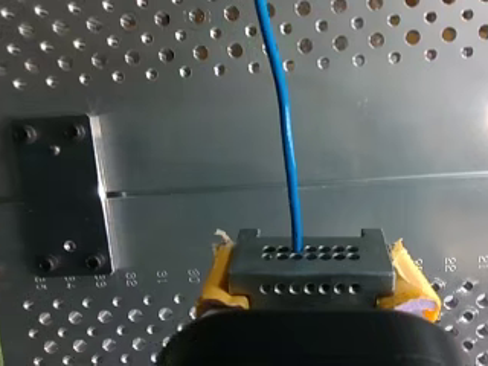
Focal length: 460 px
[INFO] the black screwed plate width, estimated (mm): 52
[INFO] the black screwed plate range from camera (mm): 282
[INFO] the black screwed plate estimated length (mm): 96
